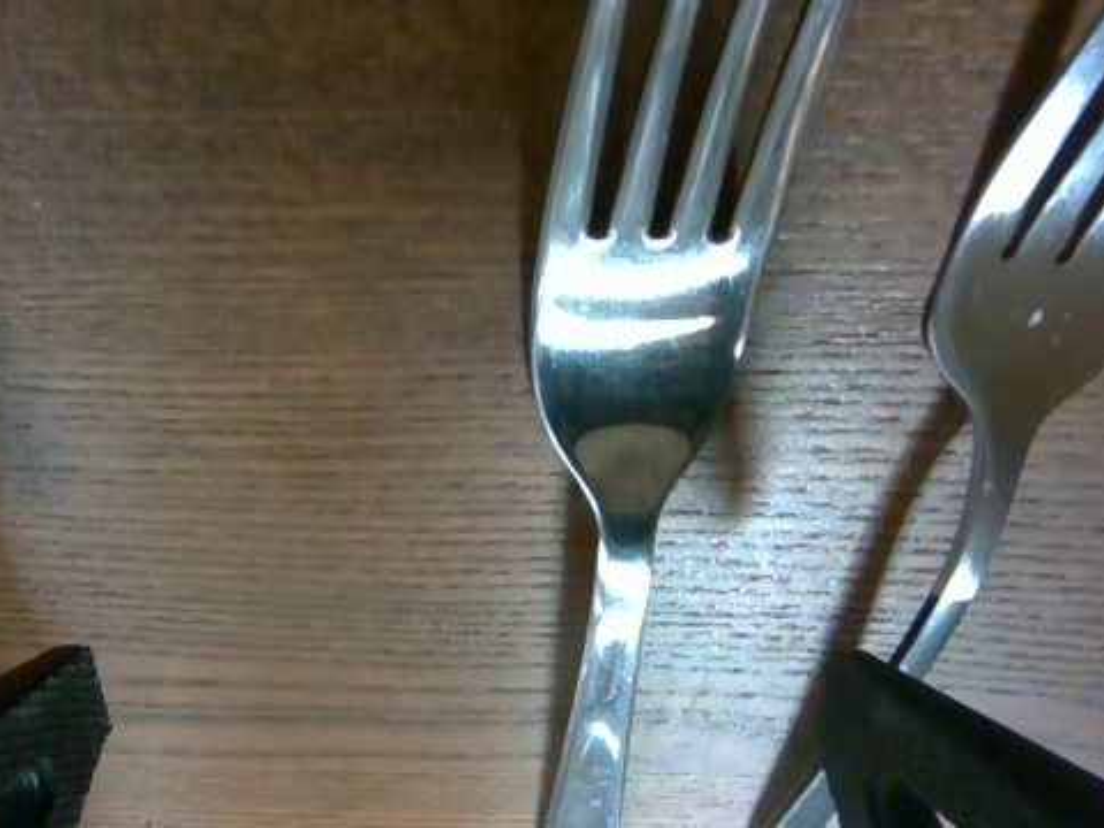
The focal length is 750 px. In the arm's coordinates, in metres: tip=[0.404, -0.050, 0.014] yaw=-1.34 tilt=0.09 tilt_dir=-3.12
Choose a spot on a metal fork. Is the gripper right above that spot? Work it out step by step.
Metal fork: at (645, 297)
Where the gripper would land: (453, 564)
Offset right in the image ≈ 0.022 m
Offset up in the image ≈ 0.046 m
Image right, in the arm's axes = (cos(yaw), sin(yaw)) = (cos(-1.34), sin(-1.34)) = (0.229, -0.973)
Image up, in the arm's axes = (-sin(yaw), cos(yaw)) = (0.973, 0.229)
Move = offset right * image right + offset up * image up = 0.022 * (0.229, -0.973) + 0.046 * (0.973, 0.229) = (0.050, -0.011) m
New position = tip + move = (0.404, -0.050) + (0.050, -0.011) = (0.454, -0.061) m
Distance to move = sqrt(0.050^2 + (-0.011)^2) = 0.051 m
Lined up (within 0.02 m)? 0.051 >= 0.02, so no
